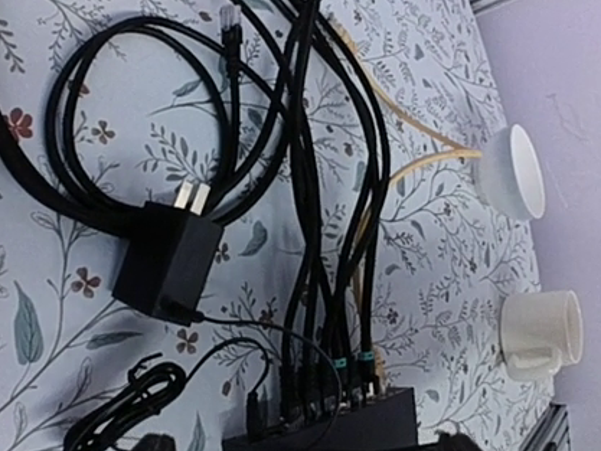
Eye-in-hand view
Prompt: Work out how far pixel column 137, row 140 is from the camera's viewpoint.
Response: ~9.7 in.

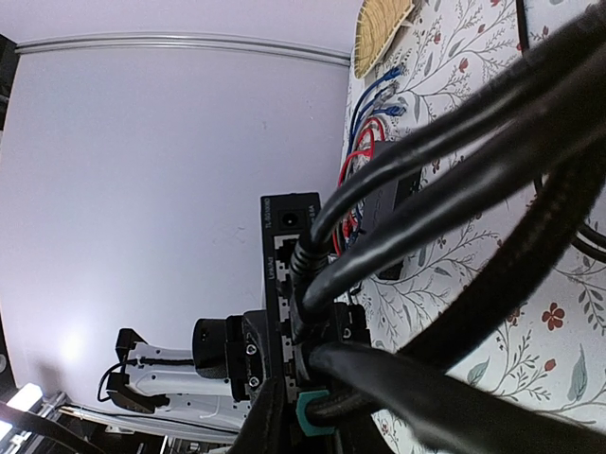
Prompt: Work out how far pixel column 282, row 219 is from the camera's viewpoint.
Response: ~5.1 in.

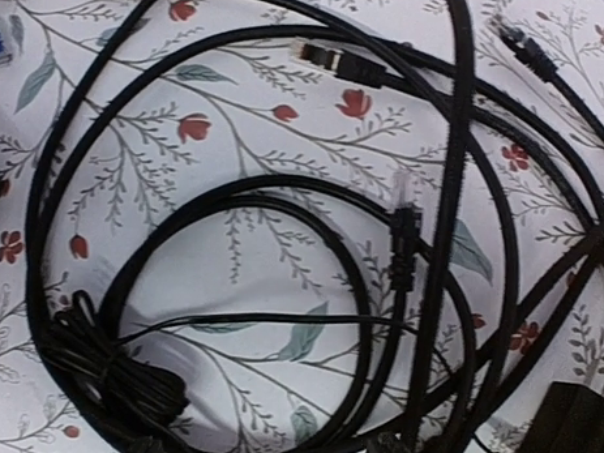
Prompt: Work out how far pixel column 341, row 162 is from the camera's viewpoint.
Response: ~7.5 in.

